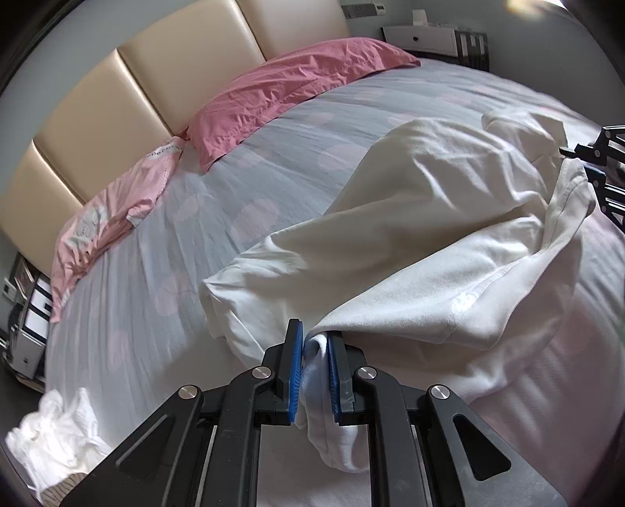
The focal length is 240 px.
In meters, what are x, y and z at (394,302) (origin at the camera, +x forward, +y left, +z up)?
(0.110, -0.038, -0.019)

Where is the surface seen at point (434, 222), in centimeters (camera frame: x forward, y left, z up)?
(15.2, -8.4, 2.8)

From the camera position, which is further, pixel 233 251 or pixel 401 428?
pixel 233 251

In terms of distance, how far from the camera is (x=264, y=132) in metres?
0.504

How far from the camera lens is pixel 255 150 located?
45.6cm

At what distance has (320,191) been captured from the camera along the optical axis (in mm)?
309

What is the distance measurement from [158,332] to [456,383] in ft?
1.131

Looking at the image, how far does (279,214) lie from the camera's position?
0.310 m

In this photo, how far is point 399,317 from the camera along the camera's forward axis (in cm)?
10.2

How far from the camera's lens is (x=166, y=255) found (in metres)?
0.362

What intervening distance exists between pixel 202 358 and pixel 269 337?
11.3 cm

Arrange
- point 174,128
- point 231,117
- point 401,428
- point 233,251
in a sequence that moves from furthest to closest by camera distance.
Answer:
point 174,128 > point 231,117 > point 233,251 > point 401,428

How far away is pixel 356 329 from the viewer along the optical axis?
10.0 centimetres

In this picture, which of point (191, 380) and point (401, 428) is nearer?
point (401, 428)

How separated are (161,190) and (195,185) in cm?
16.3

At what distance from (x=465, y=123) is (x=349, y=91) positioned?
338 mm

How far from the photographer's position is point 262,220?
315 millimetres

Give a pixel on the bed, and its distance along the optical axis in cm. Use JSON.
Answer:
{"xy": [156, 249], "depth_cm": 38.9}

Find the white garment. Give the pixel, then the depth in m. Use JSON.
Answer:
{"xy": [410, 242], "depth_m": 0.164}
